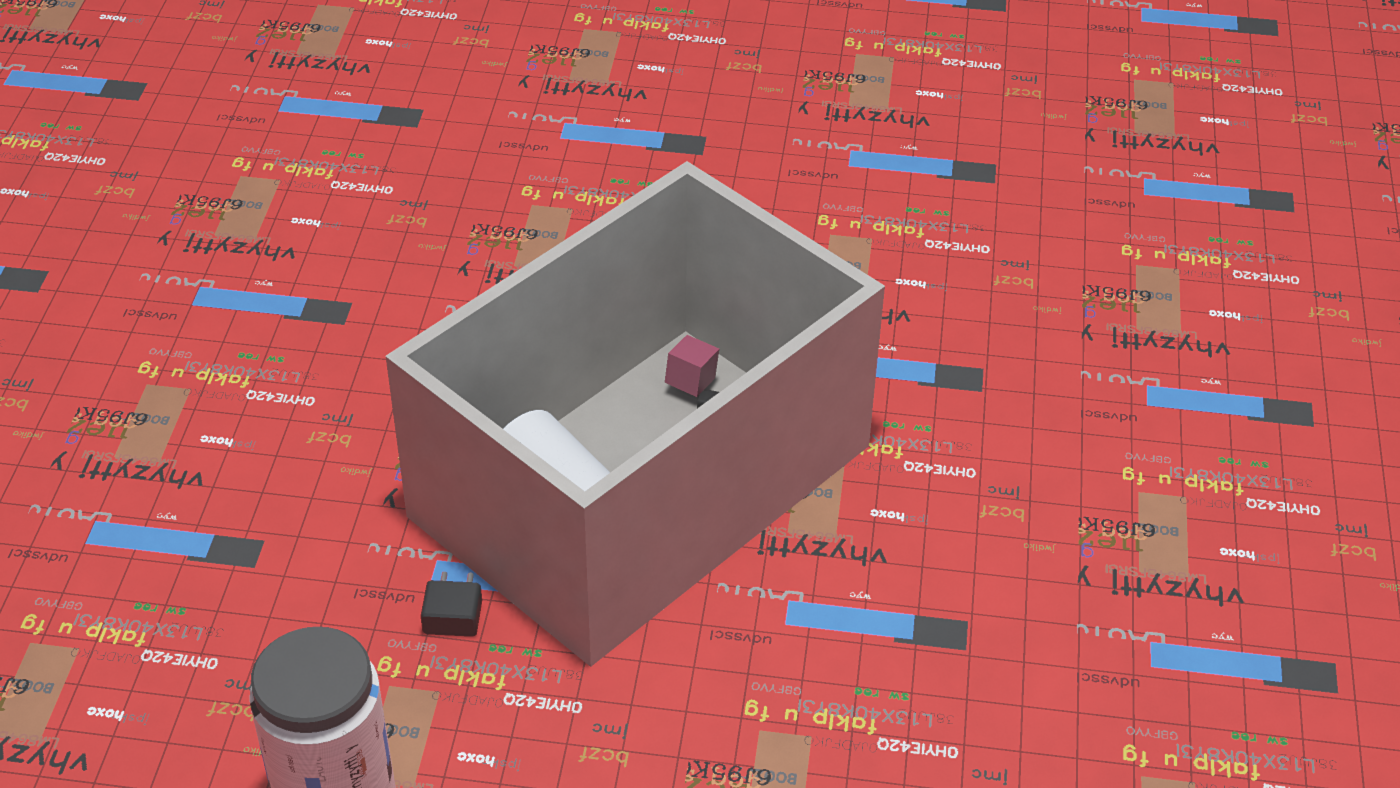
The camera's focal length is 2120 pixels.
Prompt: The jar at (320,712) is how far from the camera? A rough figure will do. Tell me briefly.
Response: Estimated at 1.3 metres.

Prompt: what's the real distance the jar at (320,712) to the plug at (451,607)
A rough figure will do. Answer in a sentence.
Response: It comes to 0.2 metres.

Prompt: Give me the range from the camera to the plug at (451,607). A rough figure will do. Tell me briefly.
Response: Looks like 1.5 metres.

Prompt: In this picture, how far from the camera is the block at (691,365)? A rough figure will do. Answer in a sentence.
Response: The block at (691,365) sits about 1.6 metres away.

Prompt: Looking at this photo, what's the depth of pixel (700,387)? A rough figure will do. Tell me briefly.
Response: Maybe 1.7 metres.

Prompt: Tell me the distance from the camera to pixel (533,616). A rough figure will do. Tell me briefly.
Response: Somewhere near 1.5 metres.

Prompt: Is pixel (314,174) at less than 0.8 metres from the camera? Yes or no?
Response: no

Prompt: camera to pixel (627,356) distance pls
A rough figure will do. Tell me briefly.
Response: 1.7 metres from the camera.

